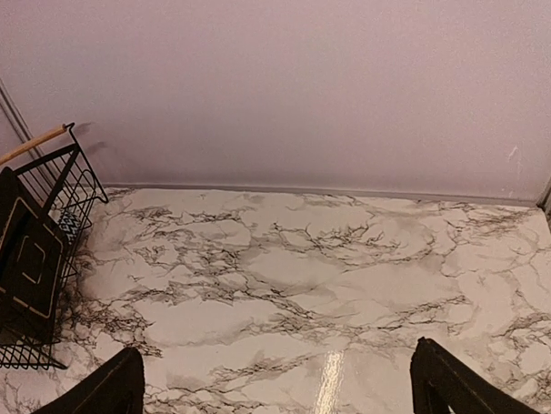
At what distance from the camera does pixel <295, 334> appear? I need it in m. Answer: about 0.362 m
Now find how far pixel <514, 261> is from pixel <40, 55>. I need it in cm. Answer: about 92.8 cm
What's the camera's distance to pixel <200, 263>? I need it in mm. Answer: about 470 mm
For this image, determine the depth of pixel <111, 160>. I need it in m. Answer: about 0.639 m
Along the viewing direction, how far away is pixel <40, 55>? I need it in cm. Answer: about 47.0 cm
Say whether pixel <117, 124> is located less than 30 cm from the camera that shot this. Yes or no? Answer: no
